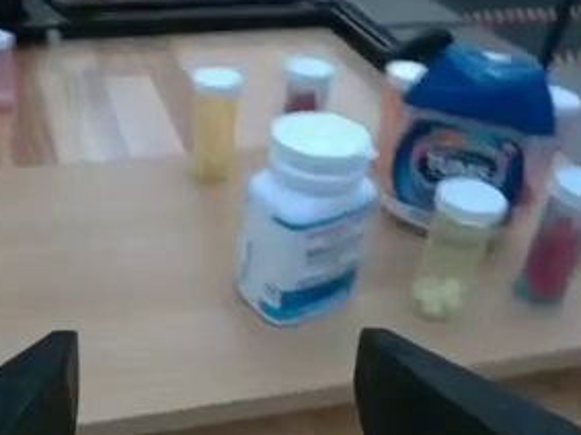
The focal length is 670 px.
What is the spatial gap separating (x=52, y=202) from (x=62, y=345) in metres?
0.280

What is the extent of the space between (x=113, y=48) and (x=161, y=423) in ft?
1.663

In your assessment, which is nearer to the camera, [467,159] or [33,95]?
[467,159]

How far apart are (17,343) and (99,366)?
3.8 cm

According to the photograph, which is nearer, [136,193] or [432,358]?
[432,358]

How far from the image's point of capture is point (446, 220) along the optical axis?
290mm

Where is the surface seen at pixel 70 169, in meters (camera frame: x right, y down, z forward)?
(-0.132, -0.029, 0.386)

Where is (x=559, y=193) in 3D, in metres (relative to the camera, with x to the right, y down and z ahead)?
(0.112, -0.010, 0.311)

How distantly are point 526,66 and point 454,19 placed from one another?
10.697ft

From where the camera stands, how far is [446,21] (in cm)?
336.5

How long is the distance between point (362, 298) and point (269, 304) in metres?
0.051

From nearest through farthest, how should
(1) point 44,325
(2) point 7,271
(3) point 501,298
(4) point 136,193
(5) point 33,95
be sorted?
(1) point 44,325 < (2) point 7,271 < (3) point 501,298 < (4) point 136,193 < (5) point 33,95

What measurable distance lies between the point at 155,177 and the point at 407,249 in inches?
5.79

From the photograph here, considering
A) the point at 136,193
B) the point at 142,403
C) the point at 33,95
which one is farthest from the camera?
the point at 33,95

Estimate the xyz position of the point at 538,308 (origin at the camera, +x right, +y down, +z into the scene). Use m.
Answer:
(0.113, 0.043, 0.337)

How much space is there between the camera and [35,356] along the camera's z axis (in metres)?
0.089

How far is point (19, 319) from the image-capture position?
0.278 meters

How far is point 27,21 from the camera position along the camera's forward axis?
64.9cm

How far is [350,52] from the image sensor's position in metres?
0.719

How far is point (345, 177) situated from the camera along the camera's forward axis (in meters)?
0.266

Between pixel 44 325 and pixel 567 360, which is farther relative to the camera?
pixel 567 360

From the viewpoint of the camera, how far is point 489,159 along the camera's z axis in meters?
0.340

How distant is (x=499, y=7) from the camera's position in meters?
3.620
